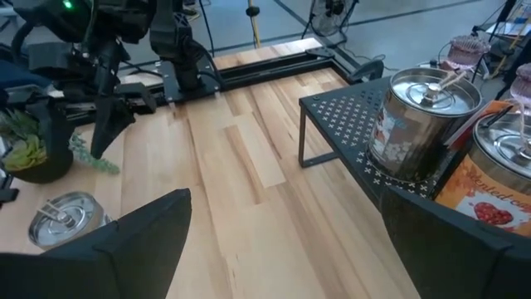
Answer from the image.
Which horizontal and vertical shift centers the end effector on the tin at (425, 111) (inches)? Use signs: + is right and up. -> (+4.9, +0.3)
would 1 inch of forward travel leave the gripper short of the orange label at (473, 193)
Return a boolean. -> true
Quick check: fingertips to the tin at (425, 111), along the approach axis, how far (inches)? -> 4.9
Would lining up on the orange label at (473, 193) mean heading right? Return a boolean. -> true
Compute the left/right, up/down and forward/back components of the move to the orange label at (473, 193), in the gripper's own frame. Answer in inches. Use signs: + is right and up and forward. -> (+5.8, -1.8, +3.2)
